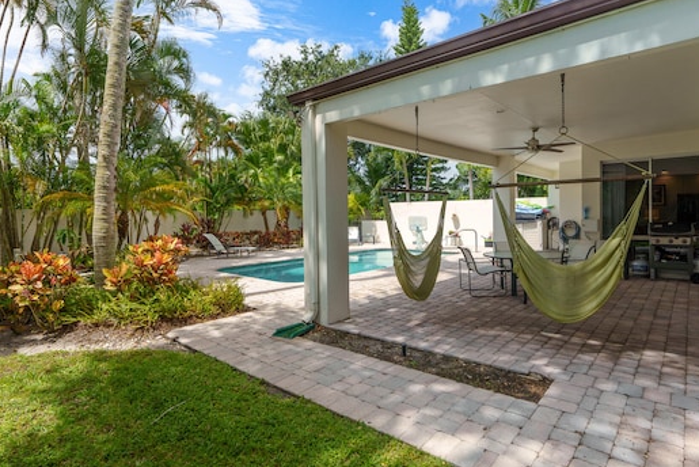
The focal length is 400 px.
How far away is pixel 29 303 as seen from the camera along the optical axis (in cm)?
521

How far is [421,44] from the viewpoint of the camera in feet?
75.3

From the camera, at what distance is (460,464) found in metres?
2.49

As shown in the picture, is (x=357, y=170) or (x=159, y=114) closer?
(x=159, y=114)

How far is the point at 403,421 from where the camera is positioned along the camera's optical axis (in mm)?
3044

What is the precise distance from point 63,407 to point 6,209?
7440mm

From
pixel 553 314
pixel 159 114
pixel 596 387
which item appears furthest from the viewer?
pixel 159 114

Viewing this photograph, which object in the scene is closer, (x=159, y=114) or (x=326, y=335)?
(x=326, y=335)

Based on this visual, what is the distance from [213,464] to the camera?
2.54 metres

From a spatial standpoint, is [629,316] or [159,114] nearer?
[629,316]

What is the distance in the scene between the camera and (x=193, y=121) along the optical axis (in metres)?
15.1

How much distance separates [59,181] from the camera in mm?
9019

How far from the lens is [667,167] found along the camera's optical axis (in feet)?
28.6

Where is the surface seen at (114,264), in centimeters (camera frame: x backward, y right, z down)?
(-614, -365, 46)

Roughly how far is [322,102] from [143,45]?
8418 millimetres

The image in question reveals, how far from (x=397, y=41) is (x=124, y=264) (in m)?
22.6

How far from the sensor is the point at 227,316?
6.16 m

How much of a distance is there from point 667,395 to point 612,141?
298 inches

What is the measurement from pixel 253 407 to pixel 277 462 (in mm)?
795

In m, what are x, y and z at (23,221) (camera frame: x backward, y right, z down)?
(-9.03, -7.48, -0.28)

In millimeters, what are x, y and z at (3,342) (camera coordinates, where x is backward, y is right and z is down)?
(-5146, -4478, 1405)

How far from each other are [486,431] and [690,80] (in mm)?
5001

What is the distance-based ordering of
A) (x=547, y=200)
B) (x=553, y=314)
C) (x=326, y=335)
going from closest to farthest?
(x=553, y=314) < (x=326, y=335) < (x=547, y=200)
